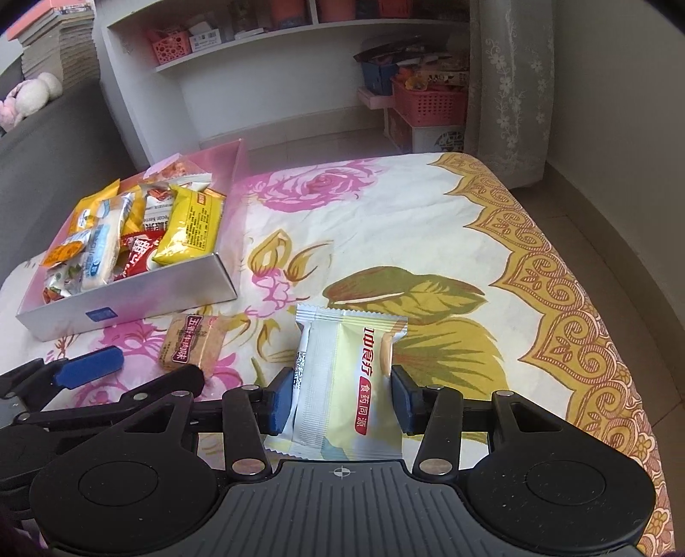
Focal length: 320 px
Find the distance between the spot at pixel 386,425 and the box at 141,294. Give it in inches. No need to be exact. Roughly 8 in.
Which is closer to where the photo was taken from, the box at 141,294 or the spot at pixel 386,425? The spot at pixel 386,425 sits closer.
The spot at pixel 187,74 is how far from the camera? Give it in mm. Close to 787 mm.
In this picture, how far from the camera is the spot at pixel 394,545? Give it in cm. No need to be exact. Roughly 4 cm from the viewpoint.
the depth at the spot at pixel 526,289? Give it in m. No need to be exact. The camera is 0.20 m from the spot at pixel 526,289.
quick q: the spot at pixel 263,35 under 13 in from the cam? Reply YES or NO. NO.
